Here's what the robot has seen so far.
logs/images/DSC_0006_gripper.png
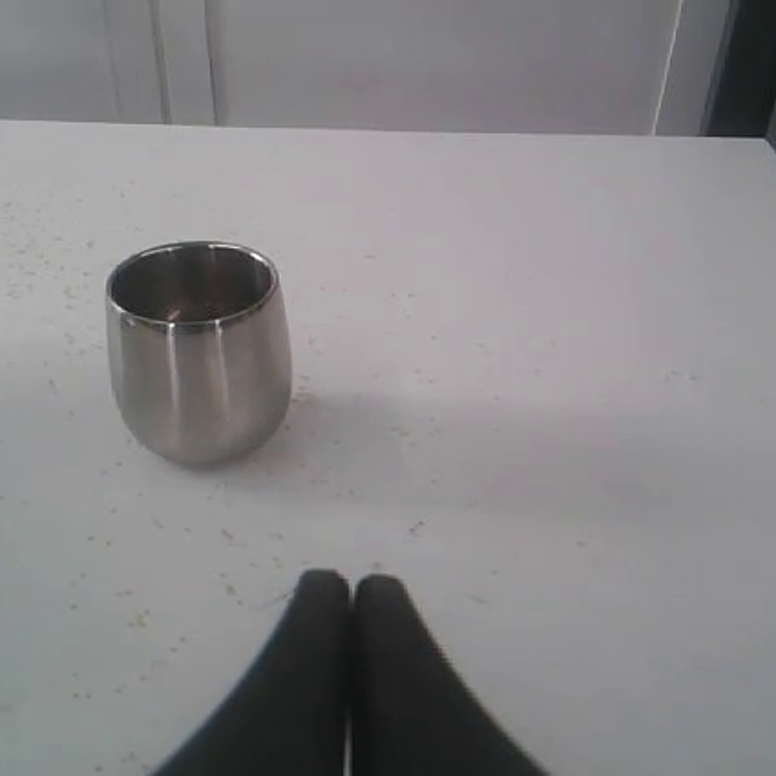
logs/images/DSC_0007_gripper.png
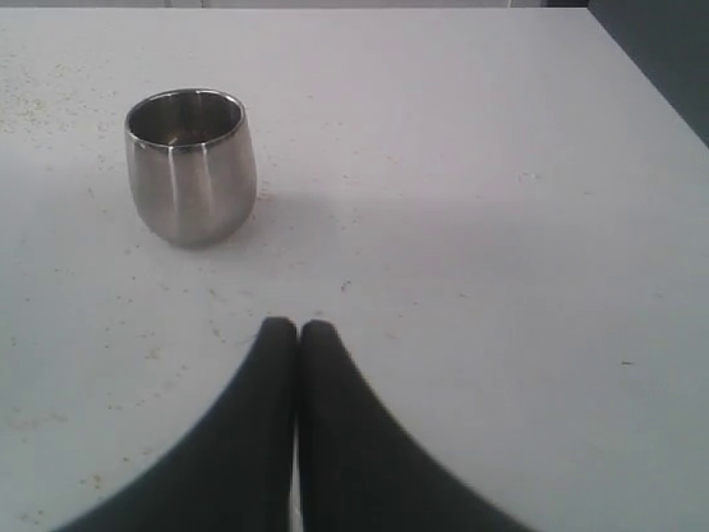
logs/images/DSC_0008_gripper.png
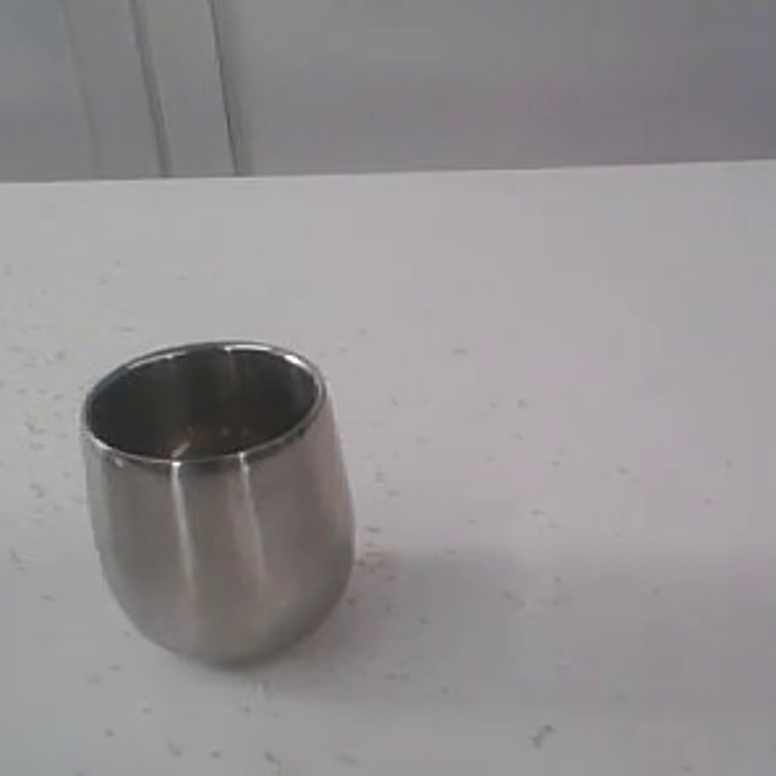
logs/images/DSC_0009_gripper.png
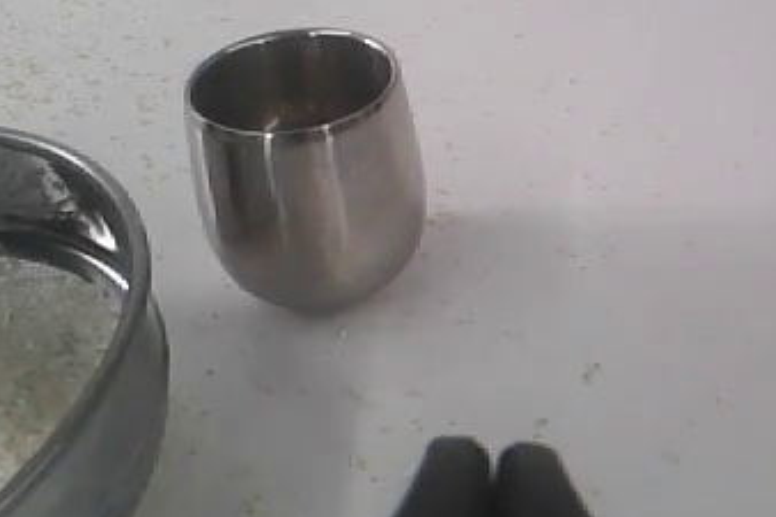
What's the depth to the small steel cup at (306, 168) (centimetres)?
35.1 cm.

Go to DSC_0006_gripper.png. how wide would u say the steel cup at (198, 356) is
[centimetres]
7.3 cm.

